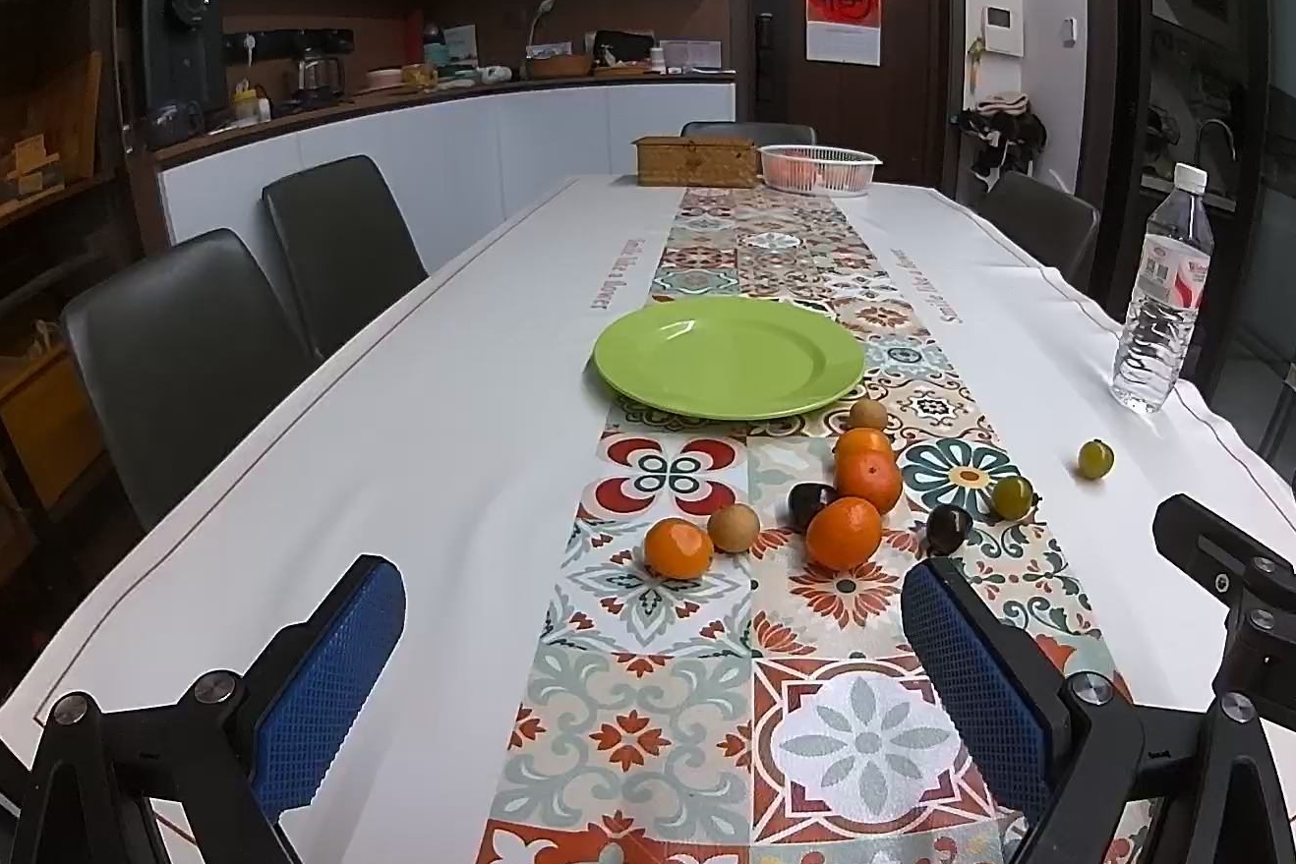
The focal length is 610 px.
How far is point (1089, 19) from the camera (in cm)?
137.0
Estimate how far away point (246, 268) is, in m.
0.79
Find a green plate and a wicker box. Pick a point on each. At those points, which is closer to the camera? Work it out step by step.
Green plate: pixel (706, 357), depth ≈ 50.7 cm
Wicker box: pixel (668, 162), depth ≈ 121.1 cm
Depths: 50.7 < 121.1
Closer: green plate
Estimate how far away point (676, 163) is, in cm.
121.0
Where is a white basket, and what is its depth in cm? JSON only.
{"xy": [809, 171], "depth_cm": 112.6}
